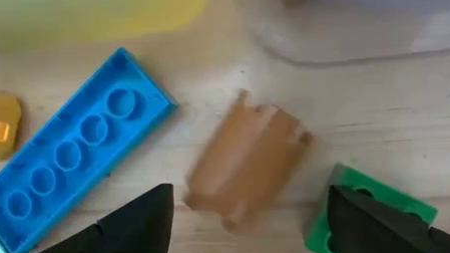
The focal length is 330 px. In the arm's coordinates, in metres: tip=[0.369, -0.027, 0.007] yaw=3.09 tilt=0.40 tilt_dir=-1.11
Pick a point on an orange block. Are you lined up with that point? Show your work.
Orange block: pixel (252, 156)
Spot straight below the gripper: (252, 197)
Offset right in the image ≈ 0.000 m
Offset up in the image ≈ 0.014 m
Image right, in the arm's axes = (cos(yaw), sin(yaw)) = (cos(3.09), sin(3.09)) = (-0.999, 0.052)
Image up, in the arm's axes = (-sin(yaw), cos(yaw)) = (-0.052, -0.999)
Move = offset right · image right + offset up · image up = 0.000 · (-0.999, 0.052) + 0.014 · (-0.052, -0.999) = (-0.001, -0.014) m
New position = tip + move = (0.369, -0.027) + (-0.001, -0.014) = (0.368, -0.041) m
Distance to move = √((-0.001)² + (-0.014)²) = 0.014 m
Lined up (within 0.02 m)? 0.014 < 0.02, so yes
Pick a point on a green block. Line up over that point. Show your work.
Green block: pixel (390, 195)
Spot straight below the gripper: (252, 197)
Offset right in the image ≈ 0.042 m
Offset up in the image ≈ 0.002 m
Image right, in the arm's axes = (cos(yaw), sin(yaw)) = (cos(3.09), sin(3.09)) = (-0.999, 0.052)
Image up, in the arm's axes = (-sin(yaw), cos(yaw)) = (-0.052, -0.999)
Move = offset right · image right + offset up · image up = 0.042 · (-0.999, 0.052) + 0.002 · (-0.052, -0.999) = (-0.042, 0.000) m
New position = tip + move = (0.369, -0.027) + (-0.042, 0.000) = (0.327, -0.027) m
Distance to move = √((-0.042)² + 0.000²) = 0.042 m
Already lined up (within 0.02 m)? 0.042 ≥ 0.02, so no
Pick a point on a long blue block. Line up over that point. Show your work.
Long blue block: pixel (72, 156)
Spot straight below the gripper: (252, 197)
Offset right in the image ≈ -0.075 m
Offset up in the image ≈ 0.012 m
Image right, in the arm's axes = (cos(yaw), sin(yaw)) = (cos(3.09), sin(3.09)) = (-0.999, 0.052)
Image up, in the arm's axes = (-sin(yaw), cos(yaw)) = (-0.052, -0.999)
Move = offset right · image right + offset up · image up = -0.075 · (-0.999, 0.052) + 0.012 · (-0.052, -0.999) = (0.074, -0.016) m
New position = tip + move = (0.369, -0.027) + (0.074, -0.016) = (0.443, -0.043) m
Distance to move = √(0.074² + (-0.016)²) = 0.076 m
Already lined up (within 0.02 m)? 0.076 ≥ 0.02, so no
